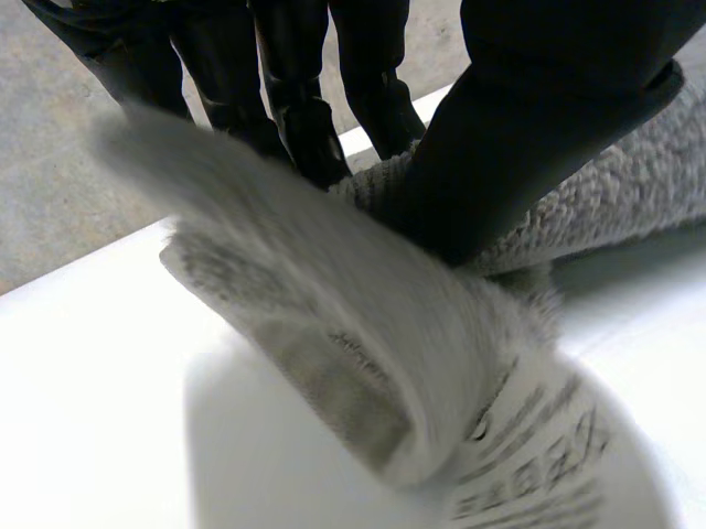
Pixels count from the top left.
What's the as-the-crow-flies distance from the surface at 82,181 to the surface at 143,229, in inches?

3.5 inches

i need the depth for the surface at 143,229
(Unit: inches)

21.6 inches

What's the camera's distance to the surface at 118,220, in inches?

21.4 inches

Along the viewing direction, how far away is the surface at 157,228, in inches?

21.2 inches

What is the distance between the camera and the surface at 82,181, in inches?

20.3 inches

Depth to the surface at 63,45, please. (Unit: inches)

18.8 inches

